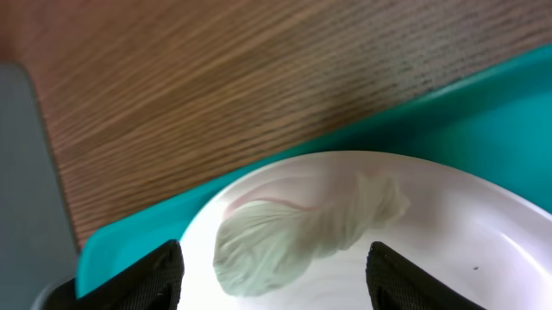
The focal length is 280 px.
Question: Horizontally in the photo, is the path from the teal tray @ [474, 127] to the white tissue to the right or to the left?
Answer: left

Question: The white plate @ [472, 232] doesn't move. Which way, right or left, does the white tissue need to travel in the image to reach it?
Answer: right

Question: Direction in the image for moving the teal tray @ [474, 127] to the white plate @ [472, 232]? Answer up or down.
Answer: down

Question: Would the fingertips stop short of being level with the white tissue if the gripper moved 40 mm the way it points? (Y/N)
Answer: N

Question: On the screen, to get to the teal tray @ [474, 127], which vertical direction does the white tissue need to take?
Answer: up

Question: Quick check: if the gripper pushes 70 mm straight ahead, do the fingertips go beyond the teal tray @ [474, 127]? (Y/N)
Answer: Y

